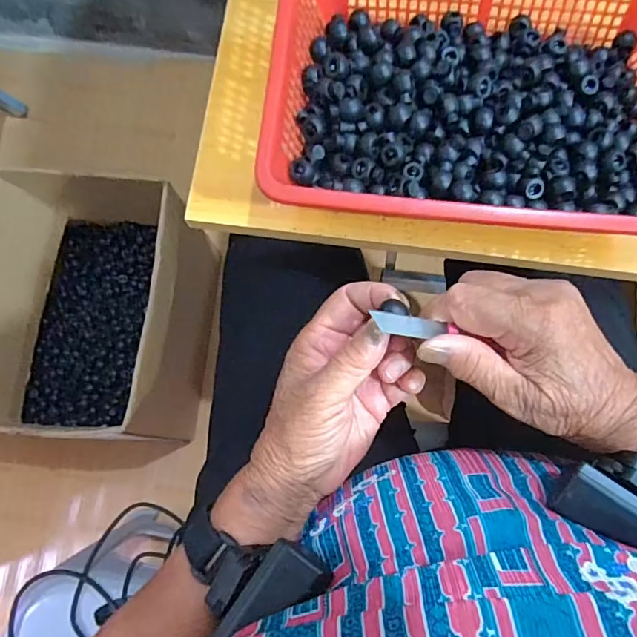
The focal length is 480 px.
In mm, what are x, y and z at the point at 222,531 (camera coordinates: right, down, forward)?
(-53, 121, 263)

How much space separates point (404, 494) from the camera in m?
0.27

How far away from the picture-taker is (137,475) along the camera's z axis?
874 millimetres

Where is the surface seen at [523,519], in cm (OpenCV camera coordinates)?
(10.4, 10.2, 22.3)

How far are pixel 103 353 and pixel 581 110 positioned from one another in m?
0.73

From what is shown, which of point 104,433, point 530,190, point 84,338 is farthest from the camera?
point 84,338

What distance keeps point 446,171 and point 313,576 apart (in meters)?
0.27

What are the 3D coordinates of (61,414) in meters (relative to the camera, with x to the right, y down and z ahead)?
(-0.408, 0.162, 0.811)

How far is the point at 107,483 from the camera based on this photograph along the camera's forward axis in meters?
0.87

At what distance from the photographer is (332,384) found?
0.26 meters

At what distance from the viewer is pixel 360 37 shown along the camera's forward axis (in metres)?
0.39

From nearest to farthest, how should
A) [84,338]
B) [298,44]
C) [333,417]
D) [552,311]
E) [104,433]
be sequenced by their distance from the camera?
[552,311] → [333,417] → [298,44] → [104,433] → [84,338]

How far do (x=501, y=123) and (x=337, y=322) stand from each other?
196mm

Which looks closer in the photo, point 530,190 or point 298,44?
point 530,190

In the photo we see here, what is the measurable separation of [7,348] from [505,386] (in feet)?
2.56

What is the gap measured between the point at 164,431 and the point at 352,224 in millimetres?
463

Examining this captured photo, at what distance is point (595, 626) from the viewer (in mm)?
156

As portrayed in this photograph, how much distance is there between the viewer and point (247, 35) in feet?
1.52

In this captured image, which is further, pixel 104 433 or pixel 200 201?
pixel 104 433

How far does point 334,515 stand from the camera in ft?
0.92

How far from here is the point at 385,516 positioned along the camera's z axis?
0.26m

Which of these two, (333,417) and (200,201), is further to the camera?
(200,201)

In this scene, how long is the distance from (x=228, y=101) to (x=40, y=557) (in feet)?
2.78
